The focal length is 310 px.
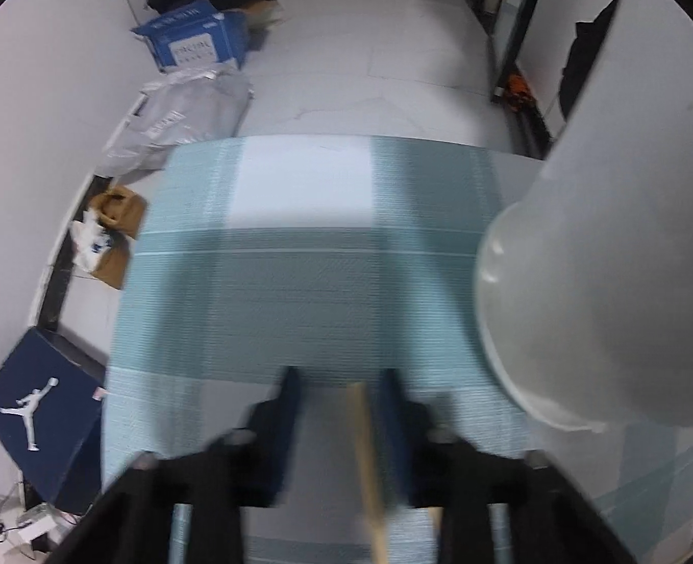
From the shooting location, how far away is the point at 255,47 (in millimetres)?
999

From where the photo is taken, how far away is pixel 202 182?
6.53 inches

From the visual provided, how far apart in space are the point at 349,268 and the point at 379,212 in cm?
3.5

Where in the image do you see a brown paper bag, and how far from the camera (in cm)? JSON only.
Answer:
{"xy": [119, 209], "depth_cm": 58.0}

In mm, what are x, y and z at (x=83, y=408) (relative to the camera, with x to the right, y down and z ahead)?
(-452, 209, 367)

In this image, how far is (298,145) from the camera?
17.3cm

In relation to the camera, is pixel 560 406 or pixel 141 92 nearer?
pixel 560 406

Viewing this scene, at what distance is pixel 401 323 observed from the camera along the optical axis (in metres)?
0.14

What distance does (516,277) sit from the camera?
100 mm

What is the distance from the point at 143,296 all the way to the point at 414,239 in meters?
0.14

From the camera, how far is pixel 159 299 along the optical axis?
0.14 m

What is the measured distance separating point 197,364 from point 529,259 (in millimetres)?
142

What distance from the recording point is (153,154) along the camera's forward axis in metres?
0.63

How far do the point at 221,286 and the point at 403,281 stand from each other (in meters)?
0.09

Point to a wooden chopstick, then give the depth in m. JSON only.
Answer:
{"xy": [369, 464], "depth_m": 0.115}

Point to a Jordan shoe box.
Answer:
(48, 413)

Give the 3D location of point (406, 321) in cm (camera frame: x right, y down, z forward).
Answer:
(2.7, 1.7, 13.8)

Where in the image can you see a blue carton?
(196,40)

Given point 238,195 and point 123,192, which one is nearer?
point 238,195

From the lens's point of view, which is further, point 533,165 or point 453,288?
point 533,165

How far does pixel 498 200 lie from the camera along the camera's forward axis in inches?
6.33
